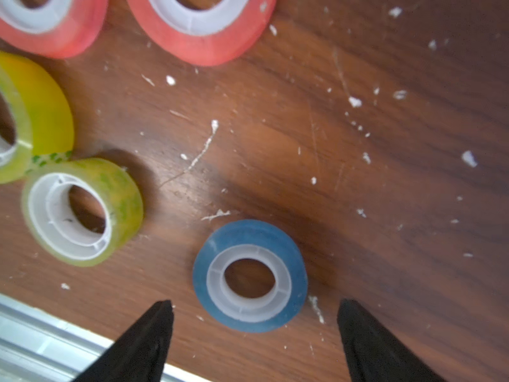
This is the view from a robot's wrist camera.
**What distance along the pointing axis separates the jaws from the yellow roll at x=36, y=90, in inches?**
roughly 1.2 inches

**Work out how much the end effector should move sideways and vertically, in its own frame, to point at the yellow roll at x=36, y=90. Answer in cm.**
8.9 centimeters left, then 8.4 centimeters up

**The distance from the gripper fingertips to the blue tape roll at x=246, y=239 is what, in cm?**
roughly 3.1 centimeters

